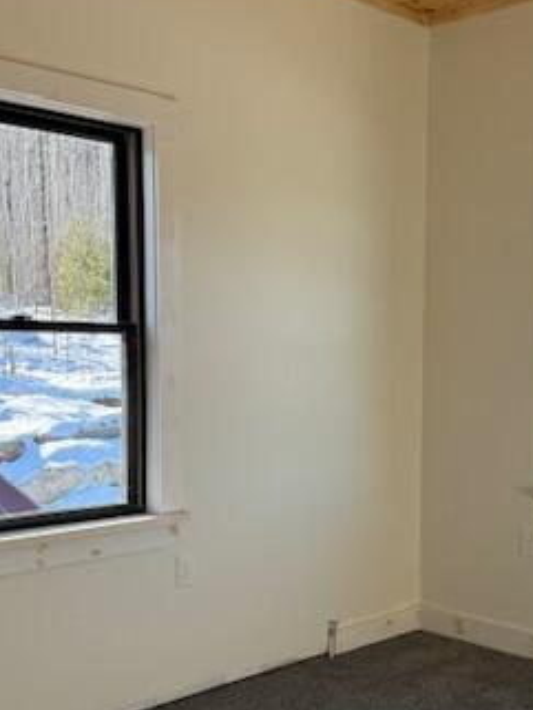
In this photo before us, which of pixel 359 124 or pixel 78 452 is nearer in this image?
pixel 78 452

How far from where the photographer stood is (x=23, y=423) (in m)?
3.42

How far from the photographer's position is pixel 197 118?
3803mm

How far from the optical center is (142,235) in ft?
12.1

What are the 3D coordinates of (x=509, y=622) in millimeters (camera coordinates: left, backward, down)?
(-1092, -4362, 1201)

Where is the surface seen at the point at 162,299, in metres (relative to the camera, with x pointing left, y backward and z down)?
(0.37, -3.66, -0.20)

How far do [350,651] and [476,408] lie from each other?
1233 millimetres

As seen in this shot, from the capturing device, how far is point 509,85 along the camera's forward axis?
4.40 metres

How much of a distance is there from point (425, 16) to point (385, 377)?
164 centimetres

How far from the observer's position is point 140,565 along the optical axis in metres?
3.63

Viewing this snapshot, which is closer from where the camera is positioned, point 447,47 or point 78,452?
point 78,452

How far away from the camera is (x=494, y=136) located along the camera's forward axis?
4.45 m

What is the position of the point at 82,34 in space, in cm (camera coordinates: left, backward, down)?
(61, -347, -106)

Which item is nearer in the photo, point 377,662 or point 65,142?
point 65,142

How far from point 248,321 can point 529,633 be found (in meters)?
1.85

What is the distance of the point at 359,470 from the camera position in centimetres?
444

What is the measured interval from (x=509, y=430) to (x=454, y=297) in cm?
68

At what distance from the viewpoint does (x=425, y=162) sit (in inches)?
186

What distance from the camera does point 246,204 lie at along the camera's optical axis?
13.0 ft

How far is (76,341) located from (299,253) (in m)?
1.08

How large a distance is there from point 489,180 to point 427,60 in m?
0.68
